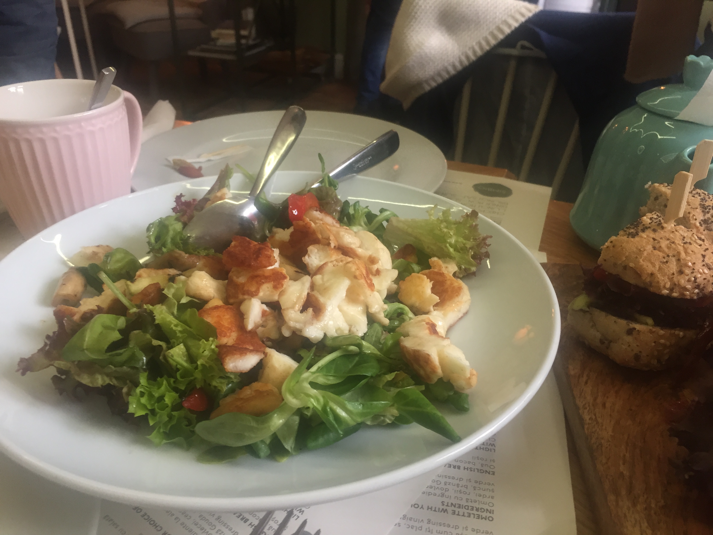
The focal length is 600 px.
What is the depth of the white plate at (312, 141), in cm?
54.7
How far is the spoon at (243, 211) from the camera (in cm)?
42.4
